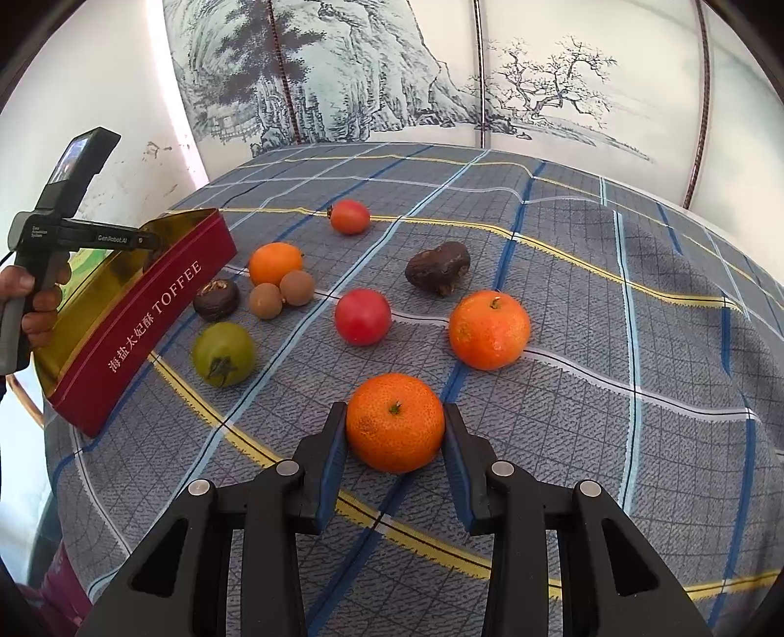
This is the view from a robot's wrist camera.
> Hey, can you tell me if the orange seen at (x=396, y=414) is narrower than 8.7 centimetres?
Yes.
> Hey, how would you shift the red tomato seen at (x=363, y=315) so it ends up where the green tomato seen at (x=224, y=350) is? Use the camera's left/right, up/down and forward/back. I need it in centimetres.
Left: 7.3 centimetres, down: 1.8 centimetres, back: 1.4 centimetres.
> If the orange seen at (x=396, y=414) stays put, which way does the green tomato seen at (x=224, y=350) go to reach it, right or left?
Right.
> Quick one: the red tomato seen at (x=363, y=315) narrower than 2 centimetres?
No.
> The red tomato seen at (x=363, y=315) is where the orange seen at (x=396, y=414) needs to go. Does it have to move closer to the camera or farther from the camera?
Farther.
> Looking from the orange seen at (x=396, y=414) in the image, is the red tomato seen at (x=363, y=315) up or down?
Up.
